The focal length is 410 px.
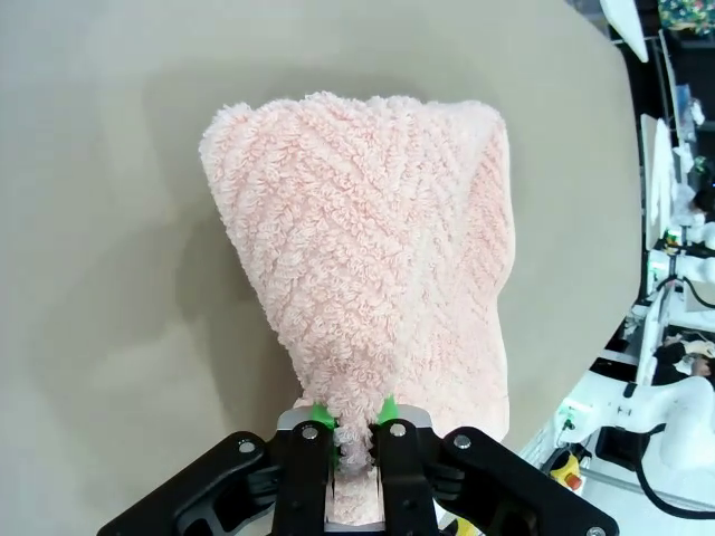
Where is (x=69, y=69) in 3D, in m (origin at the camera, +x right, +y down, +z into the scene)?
(-0.126, -0.090, 0.129)

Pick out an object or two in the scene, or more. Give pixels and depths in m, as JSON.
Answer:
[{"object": "towel", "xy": [381, 257], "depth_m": 0.125}, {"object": "tan table", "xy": [101, 223], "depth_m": 0.151}]

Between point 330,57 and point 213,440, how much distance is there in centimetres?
22.7

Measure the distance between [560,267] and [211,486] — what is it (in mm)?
471

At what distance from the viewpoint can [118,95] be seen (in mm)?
147

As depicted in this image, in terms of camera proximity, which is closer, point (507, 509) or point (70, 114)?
point (507, 509)

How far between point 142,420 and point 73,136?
0.14 meters

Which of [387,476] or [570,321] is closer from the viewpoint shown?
[387,476]

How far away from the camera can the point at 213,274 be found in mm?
189

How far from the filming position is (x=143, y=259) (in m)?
0.17

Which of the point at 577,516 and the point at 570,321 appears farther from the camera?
the point at 570,321

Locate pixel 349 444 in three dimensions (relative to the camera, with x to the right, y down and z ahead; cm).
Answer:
(-0.2, 5.3, 11.9)

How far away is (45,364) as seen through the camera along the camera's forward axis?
0.14m

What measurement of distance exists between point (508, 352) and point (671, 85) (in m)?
4.04

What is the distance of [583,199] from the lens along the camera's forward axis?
0.50m

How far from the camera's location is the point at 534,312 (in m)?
0.42

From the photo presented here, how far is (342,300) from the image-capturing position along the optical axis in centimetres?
12.0

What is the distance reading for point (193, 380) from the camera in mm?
187
